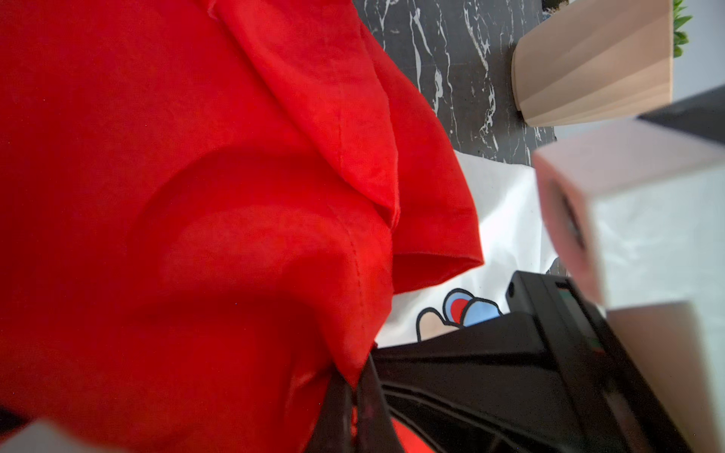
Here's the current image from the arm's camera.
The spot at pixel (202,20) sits 3.6 in from the camera.
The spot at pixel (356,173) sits 3.9 in from the camera.
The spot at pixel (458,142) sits 8.8 in from the camera.
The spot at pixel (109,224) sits 2.9 in from the camera.
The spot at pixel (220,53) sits 3.7 in from the camera.
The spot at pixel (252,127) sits 3.7 in from the camera.
